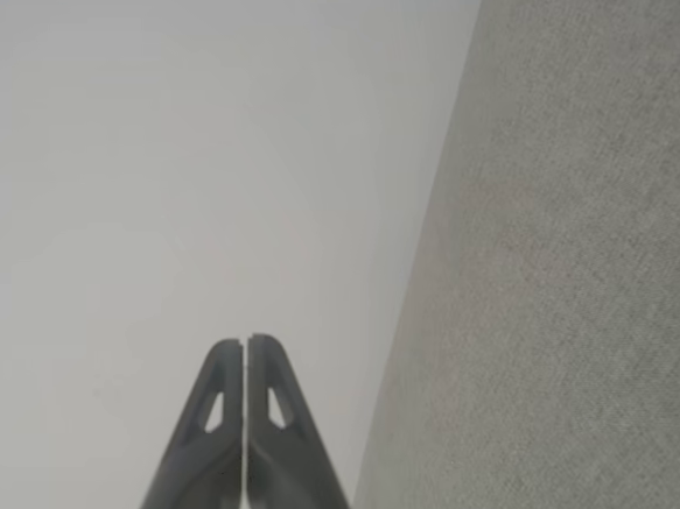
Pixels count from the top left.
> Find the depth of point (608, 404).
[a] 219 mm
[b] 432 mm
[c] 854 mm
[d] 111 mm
[a]
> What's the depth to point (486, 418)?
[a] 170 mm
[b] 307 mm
[b]
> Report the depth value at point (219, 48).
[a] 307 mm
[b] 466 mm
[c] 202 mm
[b]
